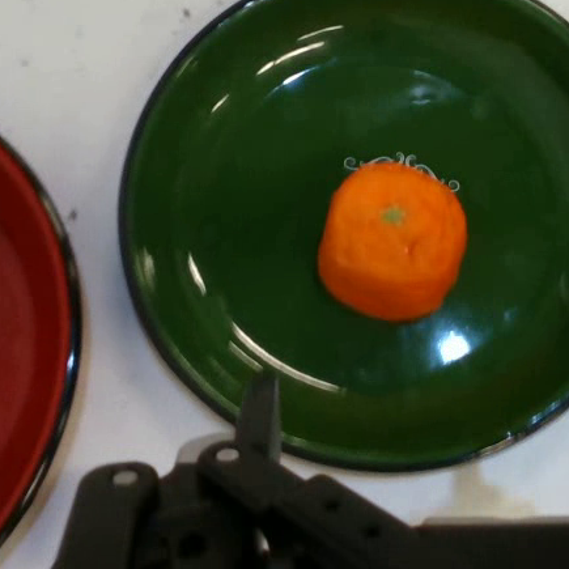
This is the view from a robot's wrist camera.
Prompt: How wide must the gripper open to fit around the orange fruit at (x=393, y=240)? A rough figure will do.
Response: 57 mm.

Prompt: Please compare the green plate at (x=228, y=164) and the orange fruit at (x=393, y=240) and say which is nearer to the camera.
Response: The orange fruit.

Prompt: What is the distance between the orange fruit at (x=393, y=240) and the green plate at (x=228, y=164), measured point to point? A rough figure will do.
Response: 102 mm.

